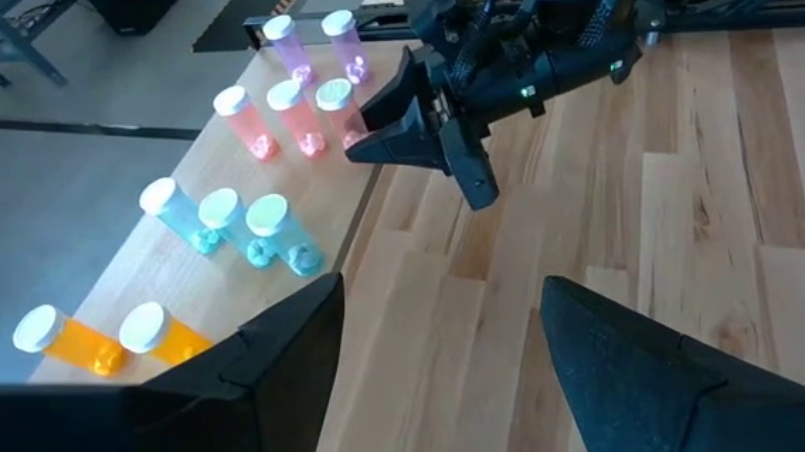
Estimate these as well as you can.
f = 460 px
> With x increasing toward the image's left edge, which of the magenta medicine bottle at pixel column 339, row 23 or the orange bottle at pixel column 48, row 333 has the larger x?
The orange bottle
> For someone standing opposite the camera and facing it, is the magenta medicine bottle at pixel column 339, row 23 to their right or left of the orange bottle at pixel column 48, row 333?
Left
